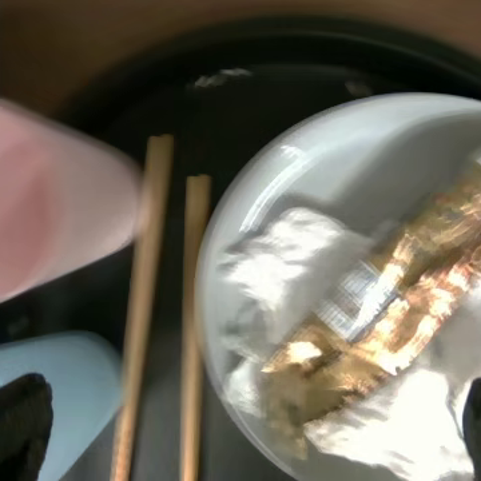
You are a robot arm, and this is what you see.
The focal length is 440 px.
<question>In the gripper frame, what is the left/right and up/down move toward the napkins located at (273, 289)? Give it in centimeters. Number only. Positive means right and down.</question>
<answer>(0.8, 4.4)</answer>
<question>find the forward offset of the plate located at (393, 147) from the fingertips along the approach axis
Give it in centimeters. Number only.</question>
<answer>12.8</answer>
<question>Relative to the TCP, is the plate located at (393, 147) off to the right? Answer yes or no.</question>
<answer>yes</answer>
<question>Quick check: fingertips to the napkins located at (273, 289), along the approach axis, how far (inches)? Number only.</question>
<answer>4.7</answer>
